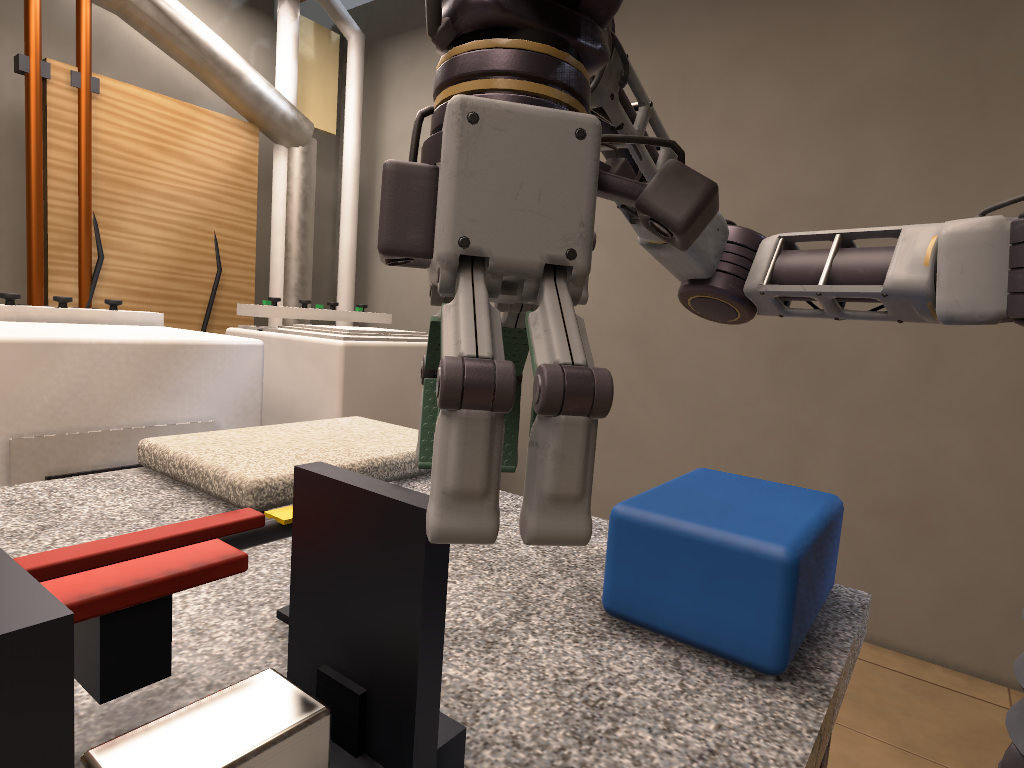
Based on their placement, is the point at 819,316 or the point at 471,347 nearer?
the point at 471,347

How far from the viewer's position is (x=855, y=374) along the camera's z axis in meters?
2.17

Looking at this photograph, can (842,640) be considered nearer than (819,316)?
Yes

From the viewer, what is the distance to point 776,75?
7.497 feet

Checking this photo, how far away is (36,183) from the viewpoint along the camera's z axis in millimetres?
2404

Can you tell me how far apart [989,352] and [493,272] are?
7.578ft

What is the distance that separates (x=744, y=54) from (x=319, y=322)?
2717 mm

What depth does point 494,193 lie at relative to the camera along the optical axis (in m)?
0.21

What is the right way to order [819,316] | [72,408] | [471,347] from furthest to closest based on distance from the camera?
[72,408] → [819,316] → [471,347]

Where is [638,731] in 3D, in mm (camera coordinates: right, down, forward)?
(93, 256, 449)

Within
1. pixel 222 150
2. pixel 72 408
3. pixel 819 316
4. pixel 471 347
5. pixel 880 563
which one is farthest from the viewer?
pixel 222 150

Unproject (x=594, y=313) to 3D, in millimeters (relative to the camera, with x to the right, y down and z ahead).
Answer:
(376, -321, 2782)

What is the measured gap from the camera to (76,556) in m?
0.34

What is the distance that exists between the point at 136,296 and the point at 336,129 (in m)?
1.67

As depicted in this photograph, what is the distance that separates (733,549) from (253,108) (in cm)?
323.7

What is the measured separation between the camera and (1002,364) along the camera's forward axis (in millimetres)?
1928

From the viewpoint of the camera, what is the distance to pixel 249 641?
20.94 inches

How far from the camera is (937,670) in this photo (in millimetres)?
2028

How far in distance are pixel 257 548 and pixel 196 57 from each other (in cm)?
285.5

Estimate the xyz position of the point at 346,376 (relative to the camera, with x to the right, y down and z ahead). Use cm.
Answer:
(-53.8, -2.4, 198.6)

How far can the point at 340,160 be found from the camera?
3794 mm

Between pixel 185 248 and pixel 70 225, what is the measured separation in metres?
0.47

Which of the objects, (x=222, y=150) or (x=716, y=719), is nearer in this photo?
(x=716, y=719)
